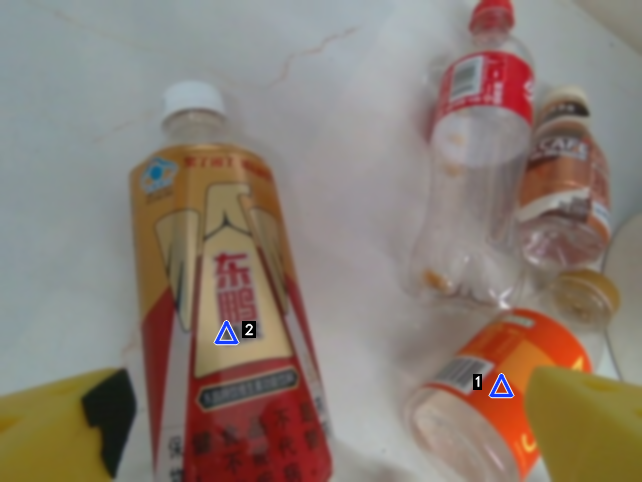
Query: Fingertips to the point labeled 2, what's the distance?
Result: Approx. 0.058 m
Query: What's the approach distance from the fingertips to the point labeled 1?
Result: Approx. 0.065 m
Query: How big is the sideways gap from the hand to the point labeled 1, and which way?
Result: Right by 0.081 m
